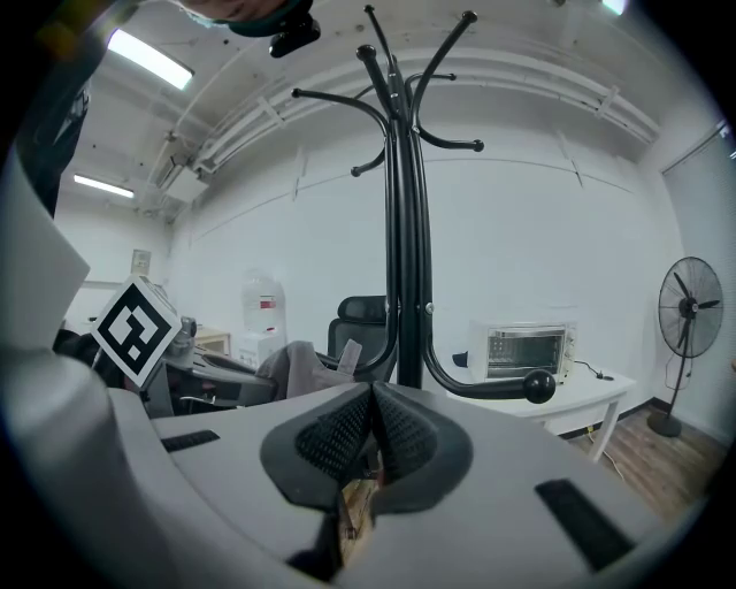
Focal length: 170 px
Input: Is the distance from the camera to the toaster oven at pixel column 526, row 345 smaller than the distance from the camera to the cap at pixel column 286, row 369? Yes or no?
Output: no
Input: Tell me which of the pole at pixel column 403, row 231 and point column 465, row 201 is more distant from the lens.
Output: point column 465, row 201
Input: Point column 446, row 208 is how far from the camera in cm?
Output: around 106.6 cm
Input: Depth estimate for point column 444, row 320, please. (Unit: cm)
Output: around 104.9 cm
